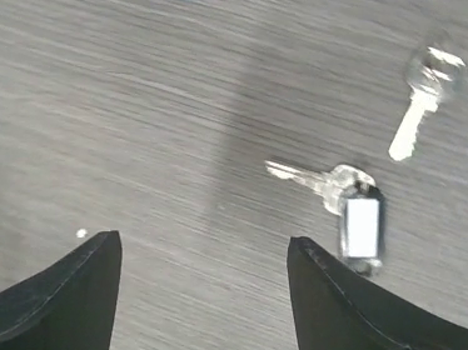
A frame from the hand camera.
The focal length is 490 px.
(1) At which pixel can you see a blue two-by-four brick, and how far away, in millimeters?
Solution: I don't see a blue two-by-four brick.
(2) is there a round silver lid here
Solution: No
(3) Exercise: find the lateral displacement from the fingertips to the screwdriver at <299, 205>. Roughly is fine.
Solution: I can't find the screwdriver in this picture.
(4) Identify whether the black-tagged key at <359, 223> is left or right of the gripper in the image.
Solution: Right
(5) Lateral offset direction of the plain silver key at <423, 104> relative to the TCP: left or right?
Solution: Right
